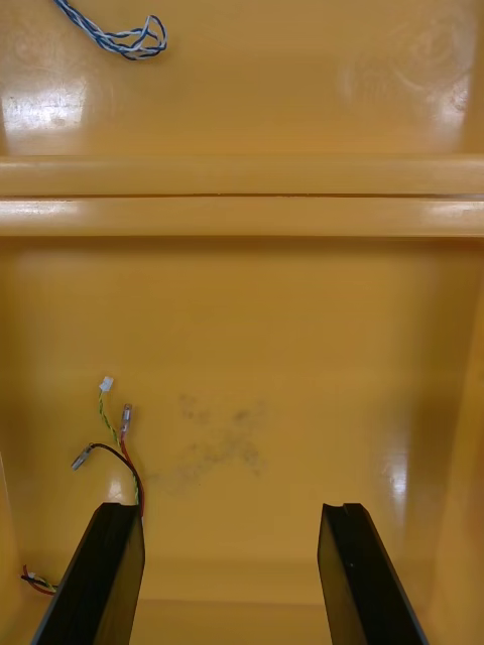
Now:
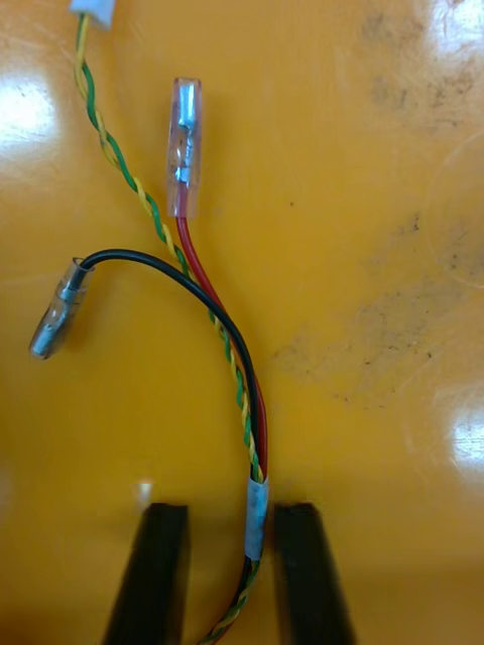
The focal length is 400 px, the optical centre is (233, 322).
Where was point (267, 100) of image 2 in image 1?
[151, 410]
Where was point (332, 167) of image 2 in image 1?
[169, 429]
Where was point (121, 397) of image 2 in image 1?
[97, 483]
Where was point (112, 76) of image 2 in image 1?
[107, 398]
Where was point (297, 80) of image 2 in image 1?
[160, 407]
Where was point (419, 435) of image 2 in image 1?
[197, 509]
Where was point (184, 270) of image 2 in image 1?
[122, 451]
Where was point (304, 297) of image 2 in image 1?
[159, 462]
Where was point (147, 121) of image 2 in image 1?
[116, 410]
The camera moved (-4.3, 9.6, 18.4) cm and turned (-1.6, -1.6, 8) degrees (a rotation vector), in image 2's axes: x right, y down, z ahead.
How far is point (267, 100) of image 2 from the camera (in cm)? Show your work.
Match in image 1: (151, 410)
Lens distortion: small
Corrected for the turn = (151, 410) rotated by (1.6, 1.6, -8) degrees = (175, 408)
Disparity in y = 408 − 100 = 308 px
Pixels from centre = 408 − 322 = 86 px
Depth = (focal length × move down − pixels from centre × move ahead) / disparity = (400 × 9.6 − 86 × 18.4) / 308 = (3840 − 1582.4) / 308 = 2257.6 / 308 = 7.3 cm
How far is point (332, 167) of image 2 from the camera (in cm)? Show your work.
Match in image 1: (169, 429)
Lens distortion: small
Corrected for the turn = (169, 429) rotated by (1.6, 1.6, -8) degrees = (195, 424)
Disparity in y = 424 − 167 = 257 px
Pixels from centre = 424 − 322 = 102 px
Depth = (focal length × move down − pixels from centre × move ahead) / disparity = (400 × 9.6 − 102 × 18.4) / 257 = (3840 − 1876.8) / 257 = 1963.2 / 257 = 7.6 cm
